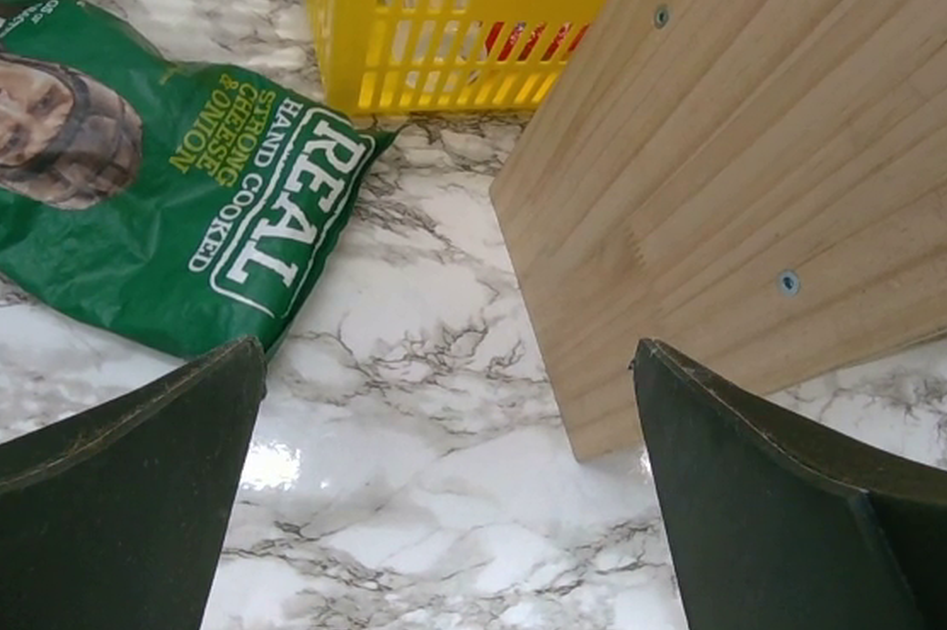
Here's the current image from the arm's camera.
[request] If the green bag at <169, 201> were slid straight up to the top edge of the photo, would it still be in the left half?
[reply] yes
[request] Suppose the left side of the image were blacked out. Would the green bag at <169, 201> be hidden?
[reply] yes
